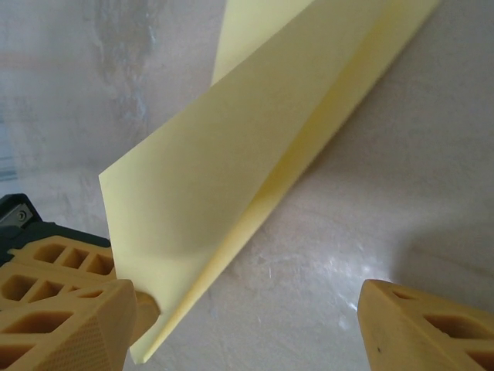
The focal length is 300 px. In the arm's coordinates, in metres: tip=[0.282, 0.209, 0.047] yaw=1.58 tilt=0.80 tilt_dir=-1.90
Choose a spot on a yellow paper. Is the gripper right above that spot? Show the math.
Yellow paper: at (189, 195)
Spot straight below the gripper: (312, 255)
Gap right in the image ≈ -0.019 m
Gap up in the image ≈ 0.029 m
Image right, in the arm's axes = (cos(yaw), sin(yaw)) = (cos(1.58), sin(1.58)) = (-0.009, 1.000)
Image up, in the arm's axes = (-sin(yaw), cos(yaw)) = (-1.000, -0.009)
Move = gap right × image right + gap up × image up = -0.019 × (-0.009, 1.000) + 0.029 × (-1.000, -0.009) = (-0.029, -0.019) m
New position = tip + move = (0.282, 0.209) + (-0.029, -0.019) = (0.253, 0.190) m
Distance to move = √((-0.029)² + (-0.019)²) = 0.035 m
Lined up (within 0.02 m)? 0.035 ≥ 0.02, so no
